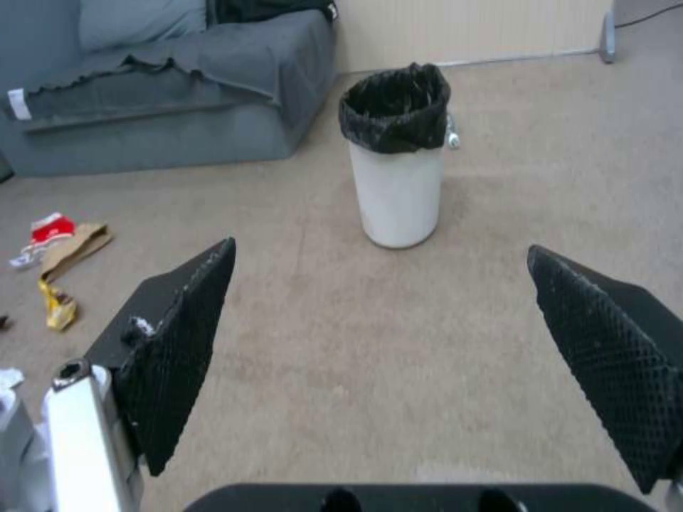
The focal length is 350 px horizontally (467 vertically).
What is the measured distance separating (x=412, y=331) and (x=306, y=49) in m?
0.923

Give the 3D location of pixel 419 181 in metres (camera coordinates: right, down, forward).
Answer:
(0.171, -0.131, 0.758)

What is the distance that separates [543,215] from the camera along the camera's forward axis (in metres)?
0.828

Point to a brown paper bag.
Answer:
[75, 247]

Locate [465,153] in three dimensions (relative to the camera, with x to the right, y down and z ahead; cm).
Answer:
(38.6, -25.1, 107.3)

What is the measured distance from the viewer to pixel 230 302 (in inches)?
31.99

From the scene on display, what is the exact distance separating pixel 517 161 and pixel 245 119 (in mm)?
883

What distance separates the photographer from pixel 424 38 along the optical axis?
161.3 cm

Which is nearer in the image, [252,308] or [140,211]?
[252,308]

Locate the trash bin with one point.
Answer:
[395, 185]

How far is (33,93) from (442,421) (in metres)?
1.690

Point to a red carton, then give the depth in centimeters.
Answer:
(51, 227), 116.3 centimeters

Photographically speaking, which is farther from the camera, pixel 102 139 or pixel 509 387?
pixel 102 139

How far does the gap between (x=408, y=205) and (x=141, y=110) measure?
1.060m

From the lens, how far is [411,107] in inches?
33.76

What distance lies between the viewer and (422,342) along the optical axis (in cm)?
65.5

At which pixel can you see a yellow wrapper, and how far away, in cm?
(58, 306), 88.6 cm

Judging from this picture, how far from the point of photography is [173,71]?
1.176 m

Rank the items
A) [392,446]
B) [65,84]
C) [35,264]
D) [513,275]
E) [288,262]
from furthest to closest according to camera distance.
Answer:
[65,84] > [35,264] > [288,262] > [513,275] > [392,446]

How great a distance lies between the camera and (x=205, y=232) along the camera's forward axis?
1.042 metres

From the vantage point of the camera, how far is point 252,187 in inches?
46.26
